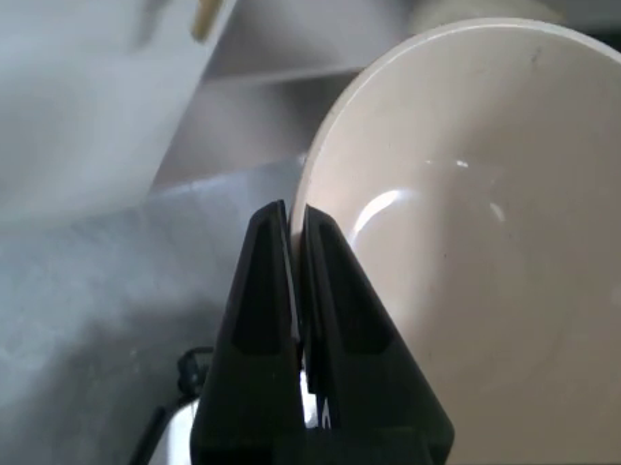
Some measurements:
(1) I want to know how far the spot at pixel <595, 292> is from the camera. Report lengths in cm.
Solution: Looks like 16.9 cm.
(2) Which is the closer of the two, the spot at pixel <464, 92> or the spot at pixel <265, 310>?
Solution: The spot at pixel <265, 310> is nearer.
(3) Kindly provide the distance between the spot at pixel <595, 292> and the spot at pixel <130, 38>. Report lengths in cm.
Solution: It comes to 27.6 cm.
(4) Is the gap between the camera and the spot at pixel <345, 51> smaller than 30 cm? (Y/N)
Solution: N
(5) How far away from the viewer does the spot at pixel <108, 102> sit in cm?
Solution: The spot at pixel <108, 102> sits about 33.3 cm away.
